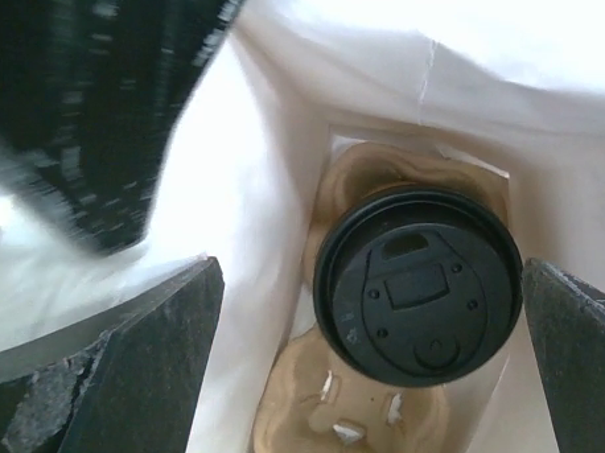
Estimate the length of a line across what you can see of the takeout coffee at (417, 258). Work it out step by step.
Physical size ≈ 8.6 cm
Opposite edges: (417, 185), (417, 386)
Size in the image = 386 - 185 = 201 px
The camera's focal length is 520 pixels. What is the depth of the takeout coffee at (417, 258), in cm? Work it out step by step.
Distance = focal length * physical size / size in the image = 520 * 8.6 / 201 = 22.2 cm
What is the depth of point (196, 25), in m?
0.089
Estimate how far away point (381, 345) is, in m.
0.215
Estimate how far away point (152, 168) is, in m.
0.103
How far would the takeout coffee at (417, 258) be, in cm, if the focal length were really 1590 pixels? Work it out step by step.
Distance = focal length * physical size / size in the image = 1590 * 8.6 / 201 = 68.0 cm
